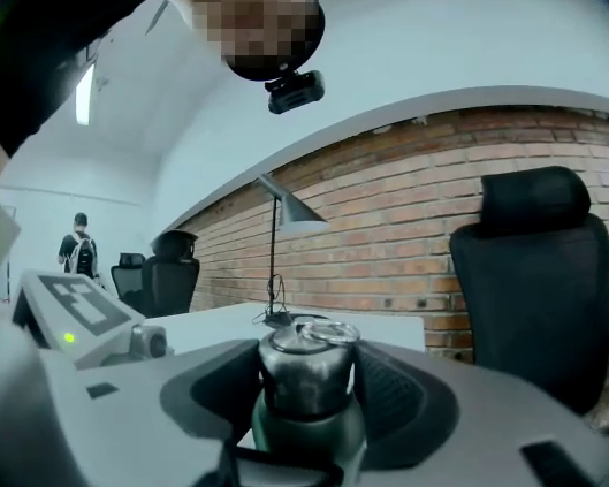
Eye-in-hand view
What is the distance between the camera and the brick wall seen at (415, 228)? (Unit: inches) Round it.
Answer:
The depth is 20 inches.
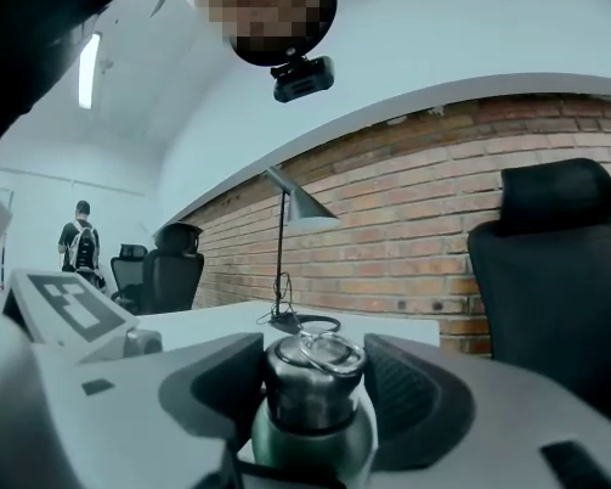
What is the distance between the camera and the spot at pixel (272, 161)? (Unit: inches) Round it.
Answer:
The depth is 33 inches.
